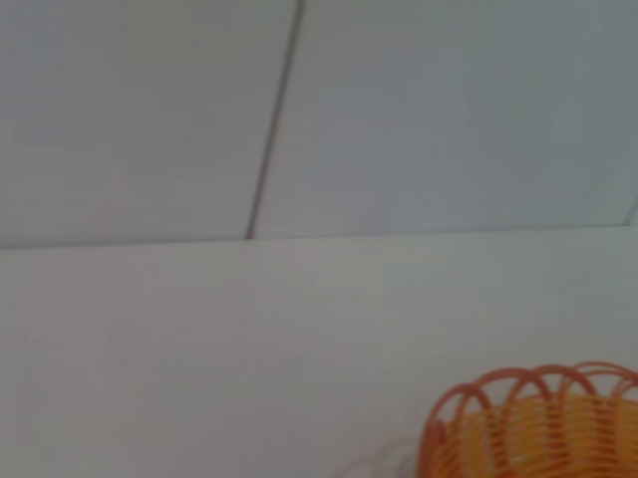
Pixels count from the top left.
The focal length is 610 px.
[INFO] closest to lens, the spot at (430, 365) or the spot at (529, 292): the spot at (430, 365)
[INFO] sensor-to-spot at (131, 355) distance: 26.8 centimeters
[INFO] the spot at (395, 89) vs the spot at (21, 167) nearer: the spot at (21, 167)
[INFO] nearer to lens (the spot at (216, 309) / the spot at (377, 444)): the spot at (377, 444)
